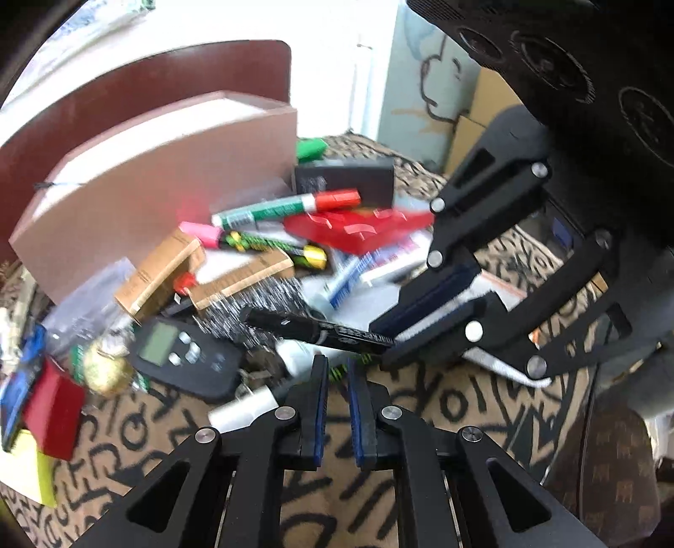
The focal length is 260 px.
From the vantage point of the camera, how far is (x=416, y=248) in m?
0.238

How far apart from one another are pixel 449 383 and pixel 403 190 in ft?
0.898

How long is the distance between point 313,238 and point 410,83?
71.2 cm

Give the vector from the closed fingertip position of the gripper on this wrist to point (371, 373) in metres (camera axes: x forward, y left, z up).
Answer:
(0.045, -0.025, -0.023)

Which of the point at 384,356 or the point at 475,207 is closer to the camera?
the point at 475,207

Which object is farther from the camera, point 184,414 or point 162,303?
point 162,303

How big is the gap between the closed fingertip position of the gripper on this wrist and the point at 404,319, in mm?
44

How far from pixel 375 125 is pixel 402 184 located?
0.367 m

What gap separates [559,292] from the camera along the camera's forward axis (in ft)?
0.276

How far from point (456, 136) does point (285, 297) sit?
0.972m

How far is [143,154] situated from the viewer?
0.121 meters

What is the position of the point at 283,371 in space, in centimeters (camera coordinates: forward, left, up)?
(15.3, 3.3, -4.9)

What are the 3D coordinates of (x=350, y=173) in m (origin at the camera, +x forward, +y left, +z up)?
(0.231, -0.013, 0.115)

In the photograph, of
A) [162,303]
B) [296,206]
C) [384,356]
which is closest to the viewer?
[384,356]

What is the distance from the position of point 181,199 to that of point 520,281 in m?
0.351

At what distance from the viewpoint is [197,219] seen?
0.196 metres

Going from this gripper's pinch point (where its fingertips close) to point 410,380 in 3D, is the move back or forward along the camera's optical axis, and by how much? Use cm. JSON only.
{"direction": "forward", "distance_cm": 4.3}

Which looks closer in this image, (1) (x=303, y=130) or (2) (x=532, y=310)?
(2) (x=532, y=310)

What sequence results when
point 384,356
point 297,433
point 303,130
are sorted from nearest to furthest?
point 297,433, point 384,356, point 303,130

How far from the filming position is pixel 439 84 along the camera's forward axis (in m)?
0.625

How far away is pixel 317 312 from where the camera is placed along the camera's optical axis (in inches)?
7.26

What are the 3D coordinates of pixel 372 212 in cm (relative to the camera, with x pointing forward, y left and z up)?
(23.9, -3.4, 7.6)

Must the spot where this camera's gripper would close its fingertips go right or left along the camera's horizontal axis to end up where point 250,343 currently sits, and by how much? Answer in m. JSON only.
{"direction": "left", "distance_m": 0.055}

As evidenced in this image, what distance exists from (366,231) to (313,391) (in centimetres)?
14.8

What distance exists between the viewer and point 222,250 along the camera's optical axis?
20.6 centimetres

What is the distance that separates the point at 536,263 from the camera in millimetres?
273

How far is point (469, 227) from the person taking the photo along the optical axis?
0.384ft
